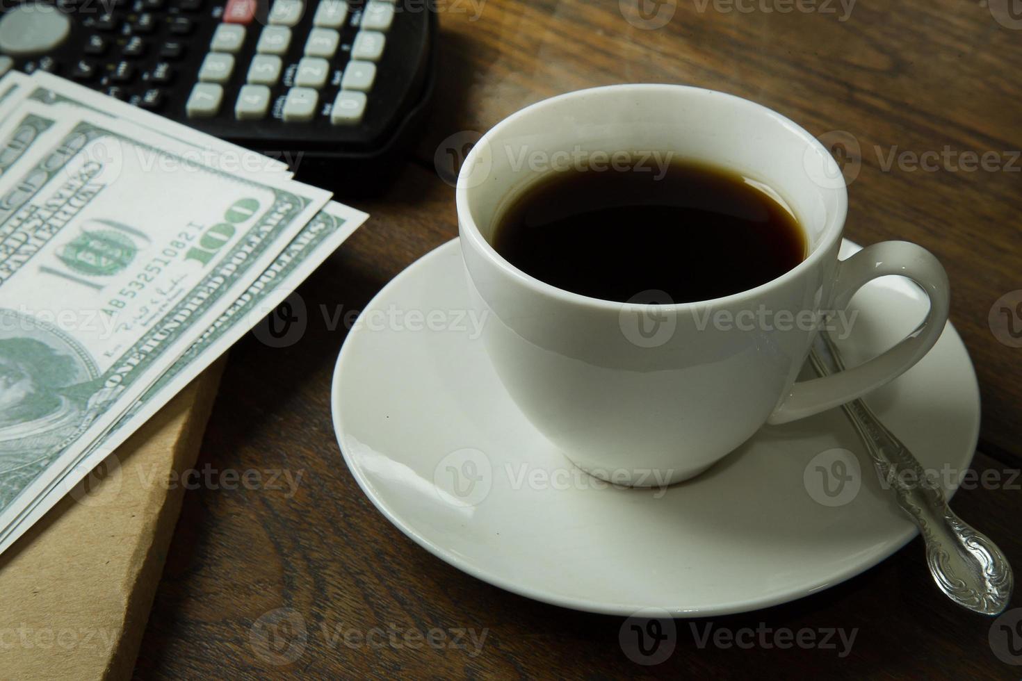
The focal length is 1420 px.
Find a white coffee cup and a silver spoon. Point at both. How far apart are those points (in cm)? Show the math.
White coffee cup: pixel (674, 350), depth ≈ 28.4 cm
Silver spoon: pixel (928, 509), depth ≈ 30.4 cm
Offset in the image plane ≈ 6.6 cm
Depth offset = 30.4 - 28.4 = 2.0 cm
Distance = √(offset in the image plane² + depth offset²) = √(6.6² + 2.0²) = 6.9 cm
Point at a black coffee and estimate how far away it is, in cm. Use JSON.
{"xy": [649, 233], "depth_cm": 34.2}
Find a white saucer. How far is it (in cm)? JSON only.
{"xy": [603, 531], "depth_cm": 31.4}
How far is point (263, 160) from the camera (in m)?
0.403
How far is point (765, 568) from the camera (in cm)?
30.0
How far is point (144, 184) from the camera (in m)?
0.407
